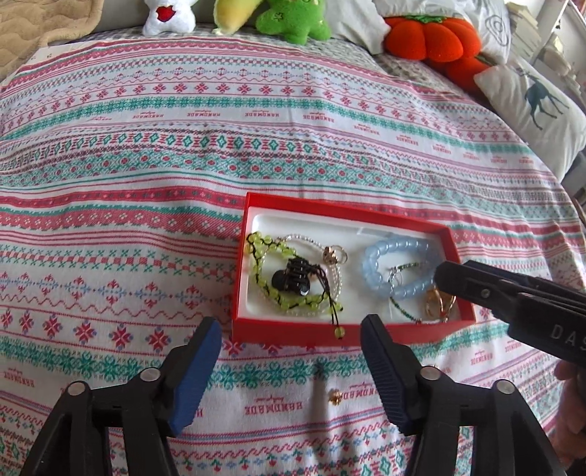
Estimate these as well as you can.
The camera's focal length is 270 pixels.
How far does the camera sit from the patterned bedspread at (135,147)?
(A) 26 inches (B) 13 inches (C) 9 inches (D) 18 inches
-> C
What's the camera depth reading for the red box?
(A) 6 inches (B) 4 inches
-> A
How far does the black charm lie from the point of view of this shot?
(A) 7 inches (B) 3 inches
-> A
